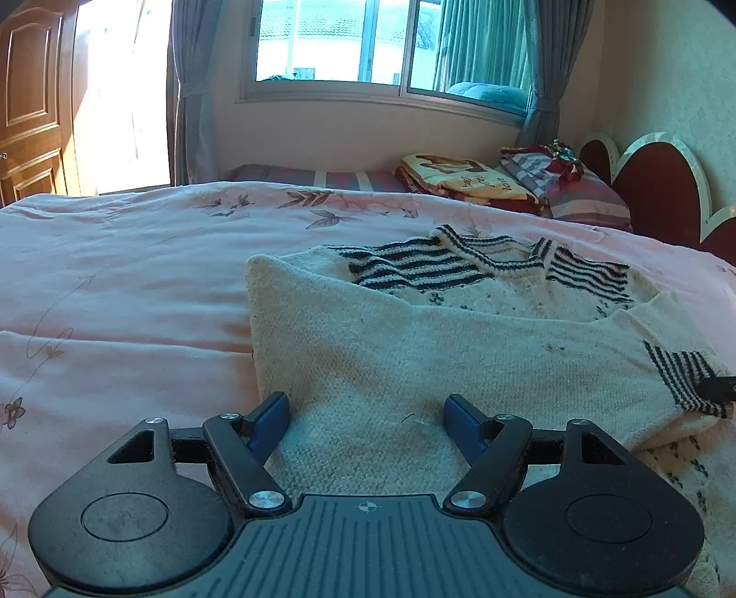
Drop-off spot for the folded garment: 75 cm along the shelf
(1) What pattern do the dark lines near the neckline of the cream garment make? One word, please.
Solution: Stripes
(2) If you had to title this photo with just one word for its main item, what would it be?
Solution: Sweater
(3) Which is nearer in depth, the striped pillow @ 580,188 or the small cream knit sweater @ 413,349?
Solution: small cream knit sweater
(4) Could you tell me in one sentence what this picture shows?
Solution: A black gripper reaches toward a folded cream sweater with dark trim lying on a pink bedspread, with a window and an open wooden door behind.
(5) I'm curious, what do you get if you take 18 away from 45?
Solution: It's 27
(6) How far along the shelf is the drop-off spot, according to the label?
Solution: 75 cm
